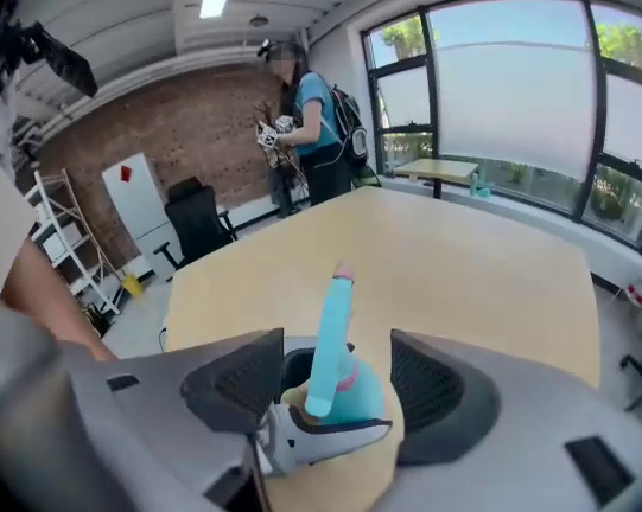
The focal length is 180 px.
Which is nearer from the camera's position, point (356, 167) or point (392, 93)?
point (356, 167)

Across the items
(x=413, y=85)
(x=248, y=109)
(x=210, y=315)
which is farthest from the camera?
(x=248, y=109)

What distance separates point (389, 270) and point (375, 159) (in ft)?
8.746

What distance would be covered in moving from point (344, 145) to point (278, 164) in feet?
6.373

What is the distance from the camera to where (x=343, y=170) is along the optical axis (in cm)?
97.5

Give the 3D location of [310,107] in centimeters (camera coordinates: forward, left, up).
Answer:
(74.6, 6.7, 75.5)

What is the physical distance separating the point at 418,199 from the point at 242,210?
2.740m

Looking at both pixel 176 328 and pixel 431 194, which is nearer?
pixel 176 328

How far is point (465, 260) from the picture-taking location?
37.6 centimetres

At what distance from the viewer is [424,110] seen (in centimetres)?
158.9

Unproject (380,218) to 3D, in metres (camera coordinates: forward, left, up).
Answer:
(0.623, -0.216, 0.136)

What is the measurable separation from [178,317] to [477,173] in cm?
267.2

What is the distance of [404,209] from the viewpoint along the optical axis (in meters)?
0.651

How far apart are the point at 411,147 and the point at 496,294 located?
2485mm

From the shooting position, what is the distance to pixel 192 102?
66.92 inches

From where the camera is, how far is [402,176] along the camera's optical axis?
2.255 m

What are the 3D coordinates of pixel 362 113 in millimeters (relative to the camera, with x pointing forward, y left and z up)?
(2004, -546, 1967)

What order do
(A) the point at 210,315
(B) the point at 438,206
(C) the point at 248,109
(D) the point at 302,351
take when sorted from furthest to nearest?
1. (C) the point at 248,109
2. (B) the point at 438,206
3. (A) the point at 210,315
4. (D) the point at 302,351

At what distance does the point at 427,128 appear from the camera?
1.665m

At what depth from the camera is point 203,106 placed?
1803mm

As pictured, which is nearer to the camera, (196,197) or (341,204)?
(341,204)

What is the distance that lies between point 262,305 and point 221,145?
2.817 metres

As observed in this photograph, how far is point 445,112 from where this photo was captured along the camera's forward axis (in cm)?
140.6
